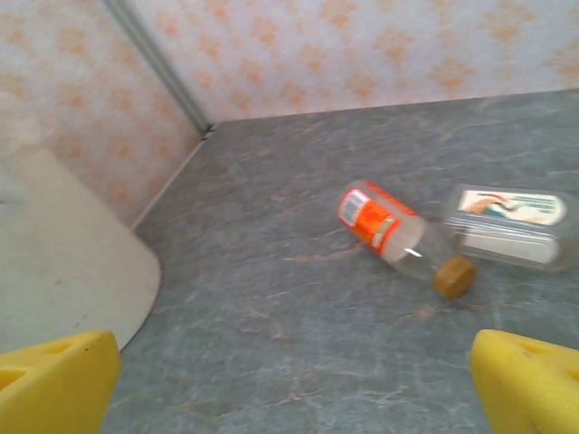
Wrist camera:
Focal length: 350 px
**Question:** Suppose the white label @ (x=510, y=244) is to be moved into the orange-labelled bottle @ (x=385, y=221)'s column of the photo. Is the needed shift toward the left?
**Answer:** yes

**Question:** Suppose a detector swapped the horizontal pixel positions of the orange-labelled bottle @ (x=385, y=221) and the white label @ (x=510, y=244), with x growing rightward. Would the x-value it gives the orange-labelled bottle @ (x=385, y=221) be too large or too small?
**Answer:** too large

